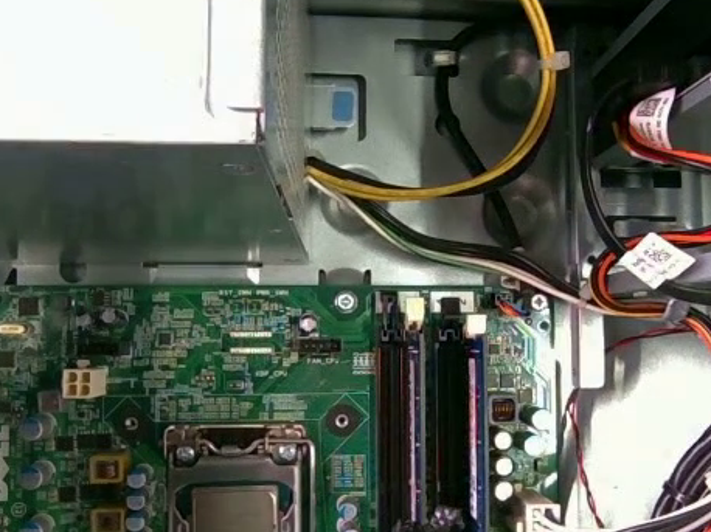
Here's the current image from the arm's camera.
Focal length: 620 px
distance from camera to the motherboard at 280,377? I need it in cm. 22.5
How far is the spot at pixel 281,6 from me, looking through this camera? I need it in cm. 12.1
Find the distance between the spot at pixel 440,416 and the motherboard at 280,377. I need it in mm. 60
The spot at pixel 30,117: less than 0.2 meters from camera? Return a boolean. True
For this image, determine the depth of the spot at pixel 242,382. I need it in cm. 22.5
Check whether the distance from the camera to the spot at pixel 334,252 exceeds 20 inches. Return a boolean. False
